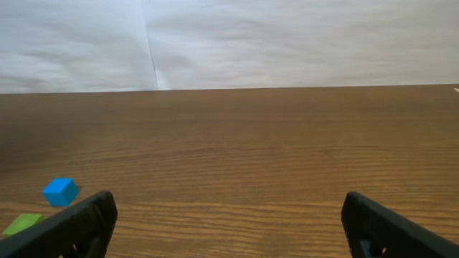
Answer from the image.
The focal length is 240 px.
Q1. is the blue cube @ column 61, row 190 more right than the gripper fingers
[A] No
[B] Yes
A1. [A] No

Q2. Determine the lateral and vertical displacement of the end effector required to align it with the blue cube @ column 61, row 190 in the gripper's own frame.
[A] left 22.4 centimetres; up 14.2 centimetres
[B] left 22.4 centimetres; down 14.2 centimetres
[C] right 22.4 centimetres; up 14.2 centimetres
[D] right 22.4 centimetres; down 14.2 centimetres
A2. [B] left 22.4 centimetres; down 14.2 centimetres

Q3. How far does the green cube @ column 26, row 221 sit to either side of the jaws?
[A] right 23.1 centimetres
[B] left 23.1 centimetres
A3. [B] left 23.1 centimetres

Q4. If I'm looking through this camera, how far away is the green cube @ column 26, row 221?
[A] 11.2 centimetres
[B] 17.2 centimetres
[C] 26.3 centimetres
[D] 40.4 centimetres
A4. [C] 26.3 centimetres

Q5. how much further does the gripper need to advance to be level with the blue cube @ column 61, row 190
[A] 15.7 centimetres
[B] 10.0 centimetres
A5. [A] 15.7 centimetres

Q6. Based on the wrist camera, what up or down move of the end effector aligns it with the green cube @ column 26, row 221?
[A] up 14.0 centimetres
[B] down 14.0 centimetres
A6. [B] down 14.0 centimetres

